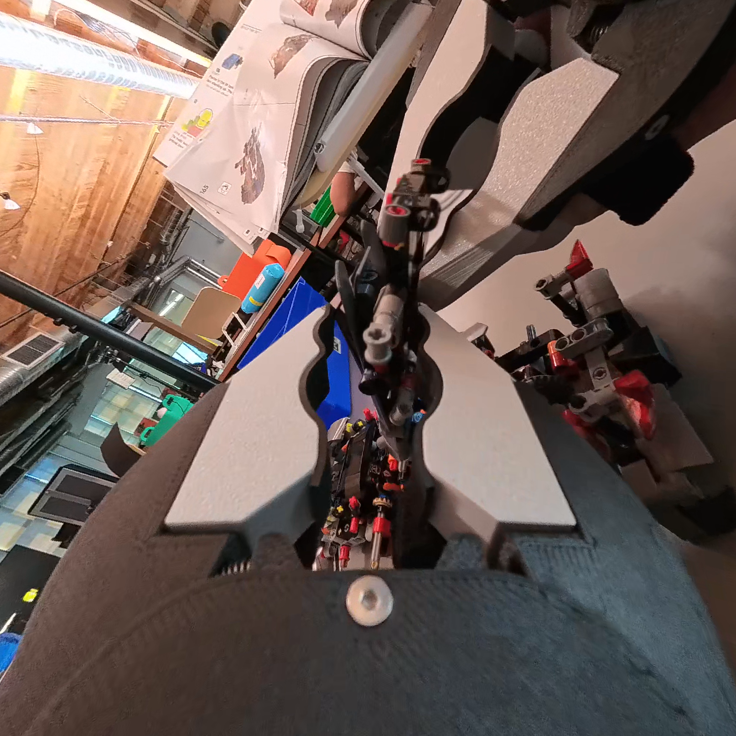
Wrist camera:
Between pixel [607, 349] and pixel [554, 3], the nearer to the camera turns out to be pixel [554, 3].
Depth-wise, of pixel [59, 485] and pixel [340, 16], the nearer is pixel [340, 16].
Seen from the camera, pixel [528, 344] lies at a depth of 179 millimeters.
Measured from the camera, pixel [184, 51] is 3020 millimeters away.
